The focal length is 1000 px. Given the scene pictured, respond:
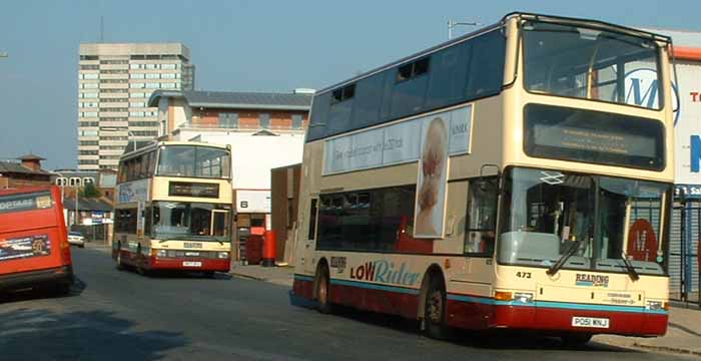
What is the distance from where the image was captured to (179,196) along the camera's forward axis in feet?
105

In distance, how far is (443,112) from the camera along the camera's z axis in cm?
1520

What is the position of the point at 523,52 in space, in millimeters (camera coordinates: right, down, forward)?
(2299, -1699, 13312)

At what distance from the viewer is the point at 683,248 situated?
70.3ft

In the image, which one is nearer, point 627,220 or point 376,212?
point 627,220

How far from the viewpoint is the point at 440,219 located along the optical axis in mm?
14766

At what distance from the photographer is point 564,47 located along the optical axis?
13586 mm

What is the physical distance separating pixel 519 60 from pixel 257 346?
5170 millimetres

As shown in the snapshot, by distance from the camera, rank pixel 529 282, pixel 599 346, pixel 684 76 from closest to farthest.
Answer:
1. pixel 529 282
2. pixel 599 346
3. pixel 684 76

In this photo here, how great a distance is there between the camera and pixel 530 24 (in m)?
13.4

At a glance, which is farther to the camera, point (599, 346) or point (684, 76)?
point (684, 76)

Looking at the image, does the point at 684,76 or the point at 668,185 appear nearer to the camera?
the point at 668,185

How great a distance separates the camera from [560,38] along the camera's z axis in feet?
44.7

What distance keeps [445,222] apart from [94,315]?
778 cm

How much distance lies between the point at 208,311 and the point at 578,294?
28.6 feet

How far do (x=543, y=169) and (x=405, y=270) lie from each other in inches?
146

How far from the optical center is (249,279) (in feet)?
115

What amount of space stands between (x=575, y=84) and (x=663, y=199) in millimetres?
2017

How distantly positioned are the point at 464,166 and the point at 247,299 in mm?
10600

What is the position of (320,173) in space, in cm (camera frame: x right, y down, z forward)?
(-61, -13, 2052)

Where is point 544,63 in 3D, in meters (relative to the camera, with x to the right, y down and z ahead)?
(2.61, -1.57, 13.46)

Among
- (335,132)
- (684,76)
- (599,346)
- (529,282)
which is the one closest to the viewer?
(529,282)

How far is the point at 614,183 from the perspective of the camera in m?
13.6
